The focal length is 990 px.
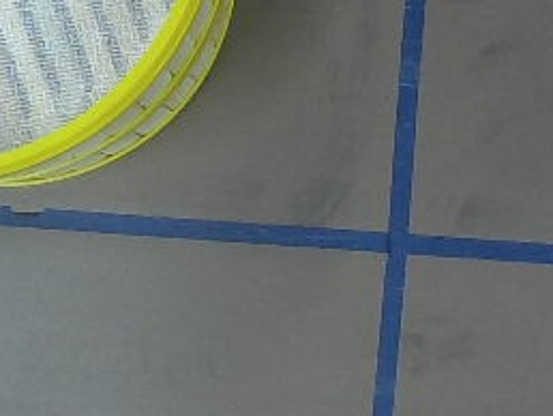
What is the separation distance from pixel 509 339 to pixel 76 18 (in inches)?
10.02

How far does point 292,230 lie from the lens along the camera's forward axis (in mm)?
483

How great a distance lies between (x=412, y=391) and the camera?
48.6 centimetres

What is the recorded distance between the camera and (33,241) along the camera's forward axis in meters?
0.48

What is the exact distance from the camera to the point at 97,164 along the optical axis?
0.47m

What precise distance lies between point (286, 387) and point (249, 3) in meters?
0.19

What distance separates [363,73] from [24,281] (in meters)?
0.19

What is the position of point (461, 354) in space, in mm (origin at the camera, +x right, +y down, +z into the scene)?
(91, 72, 485)

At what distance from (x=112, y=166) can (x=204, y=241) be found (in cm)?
5.8

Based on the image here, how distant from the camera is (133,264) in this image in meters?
0.48

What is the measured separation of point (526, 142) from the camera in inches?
18.98

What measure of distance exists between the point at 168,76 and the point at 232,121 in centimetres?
9.2

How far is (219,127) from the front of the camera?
0.48 meters

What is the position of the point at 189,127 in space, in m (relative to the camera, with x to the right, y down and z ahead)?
(-0.042, -0.039, 0.482)

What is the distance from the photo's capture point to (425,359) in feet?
1.59

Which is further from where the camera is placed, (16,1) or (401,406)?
(401,406)

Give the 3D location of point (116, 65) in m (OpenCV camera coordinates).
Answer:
(-0.065, -0.058, 0.406)

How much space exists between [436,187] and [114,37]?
0.17 metres

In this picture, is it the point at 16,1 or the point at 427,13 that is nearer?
the point at 16,1

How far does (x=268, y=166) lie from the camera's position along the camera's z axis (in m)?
0.48
